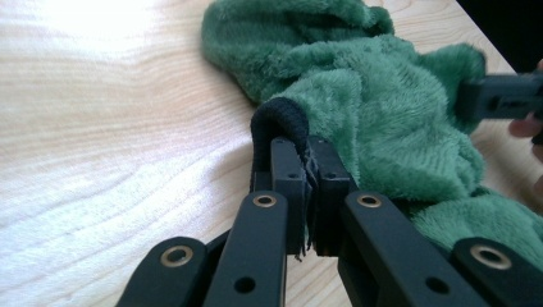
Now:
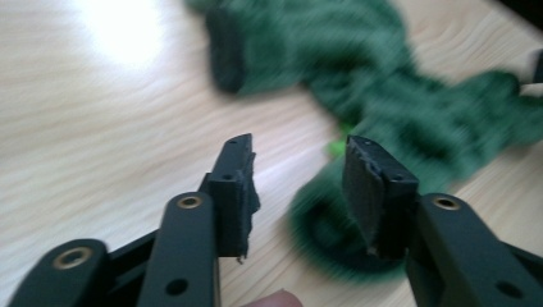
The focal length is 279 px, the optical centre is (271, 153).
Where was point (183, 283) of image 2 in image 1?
on the gripper
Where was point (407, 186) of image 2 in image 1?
on the gripper
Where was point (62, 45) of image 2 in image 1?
out of view
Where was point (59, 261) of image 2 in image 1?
on the gripper
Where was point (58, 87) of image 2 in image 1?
out of view
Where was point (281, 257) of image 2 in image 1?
out of view
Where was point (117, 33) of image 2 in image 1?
[85, 77]
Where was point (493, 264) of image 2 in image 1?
on the gripper
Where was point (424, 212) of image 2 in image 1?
on the gripper
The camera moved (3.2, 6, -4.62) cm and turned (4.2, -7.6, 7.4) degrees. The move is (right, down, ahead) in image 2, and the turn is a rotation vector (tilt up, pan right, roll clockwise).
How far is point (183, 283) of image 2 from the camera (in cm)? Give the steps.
In image 1: it moves with the camera, so can't triangulate
Depth by eye: about 4.9 cm
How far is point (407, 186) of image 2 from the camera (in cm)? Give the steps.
In image 1: it moves with the camera, so can't triangulate
Depth by eye: about 7.0 cm
